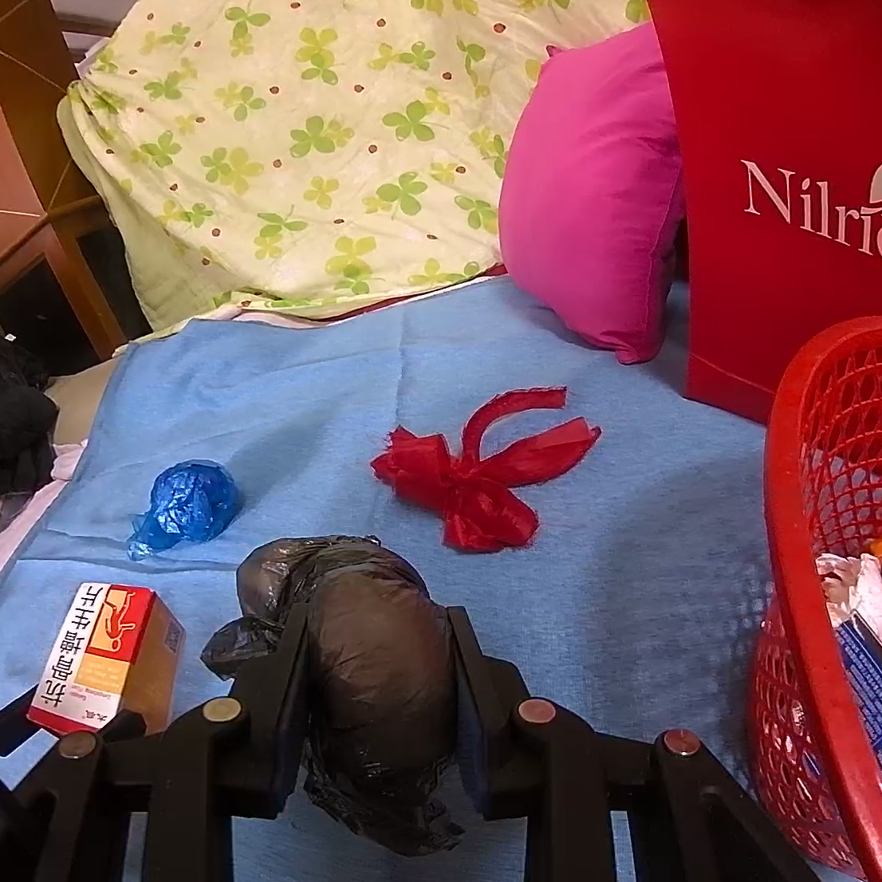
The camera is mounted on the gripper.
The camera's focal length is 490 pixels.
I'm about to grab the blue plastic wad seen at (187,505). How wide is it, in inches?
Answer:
Approximately 2.5in.
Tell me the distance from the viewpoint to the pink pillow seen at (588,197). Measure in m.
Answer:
The depth is 0.346m.
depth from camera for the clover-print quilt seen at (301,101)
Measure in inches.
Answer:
30.1in, roughly.
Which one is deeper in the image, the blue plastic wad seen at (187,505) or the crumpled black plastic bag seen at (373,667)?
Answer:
I think the blue plastic wad.
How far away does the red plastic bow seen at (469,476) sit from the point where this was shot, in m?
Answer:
About 0.293m from the camera.
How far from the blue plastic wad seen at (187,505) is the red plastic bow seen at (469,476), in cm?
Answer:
Best guess: 21.2cm.
